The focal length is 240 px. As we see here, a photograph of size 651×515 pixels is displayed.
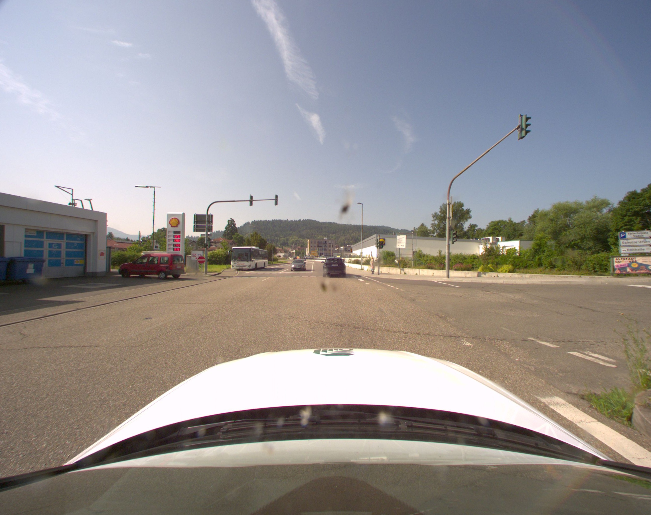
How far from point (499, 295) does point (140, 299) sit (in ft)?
45.6

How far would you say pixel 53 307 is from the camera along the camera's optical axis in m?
7.80

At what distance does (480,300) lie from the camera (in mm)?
8380

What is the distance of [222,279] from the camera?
18158mm

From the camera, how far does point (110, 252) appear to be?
20164mm

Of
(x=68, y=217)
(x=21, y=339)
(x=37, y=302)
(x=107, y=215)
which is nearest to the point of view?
(x=21, y=339)

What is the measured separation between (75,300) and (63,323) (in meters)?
4.17

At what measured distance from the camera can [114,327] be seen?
219 inches

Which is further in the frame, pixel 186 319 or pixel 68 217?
pixel 68 217

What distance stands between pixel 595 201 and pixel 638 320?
229 ft

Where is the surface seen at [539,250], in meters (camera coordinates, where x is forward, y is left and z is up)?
(26.20, -22.57, 0.55)

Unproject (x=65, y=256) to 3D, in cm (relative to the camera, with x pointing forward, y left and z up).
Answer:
(1514, 1642, -1)

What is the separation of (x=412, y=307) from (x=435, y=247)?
69398 mm

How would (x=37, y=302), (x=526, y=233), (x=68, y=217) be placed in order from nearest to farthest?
1. (x=37, y=302)
2. (x=68, y=217)
3. (x=526, y=233)

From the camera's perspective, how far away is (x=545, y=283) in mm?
11895

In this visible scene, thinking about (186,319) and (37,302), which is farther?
(37,302)

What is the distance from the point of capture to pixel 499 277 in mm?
14388

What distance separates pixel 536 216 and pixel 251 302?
84.2 metres

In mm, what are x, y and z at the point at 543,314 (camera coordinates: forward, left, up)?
(6219, -5450, -1480)

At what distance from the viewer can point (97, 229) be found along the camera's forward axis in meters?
16.4

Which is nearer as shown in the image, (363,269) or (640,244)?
(363,269)

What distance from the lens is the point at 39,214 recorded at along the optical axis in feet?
43.9

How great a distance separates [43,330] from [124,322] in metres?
1.37
